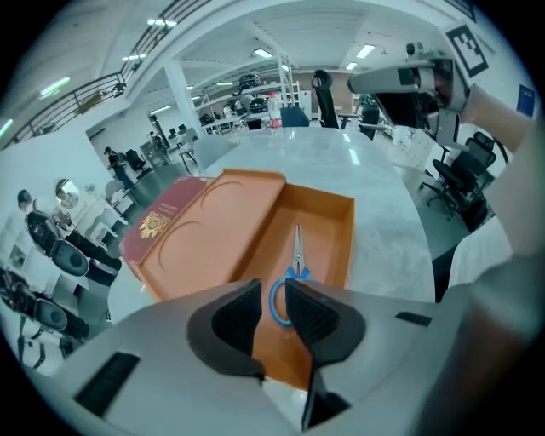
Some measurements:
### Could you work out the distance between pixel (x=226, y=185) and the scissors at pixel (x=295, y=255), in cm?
roughly 17.6 cm

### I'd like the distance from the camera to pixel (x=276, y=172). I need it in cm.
roughly 21.2 cm

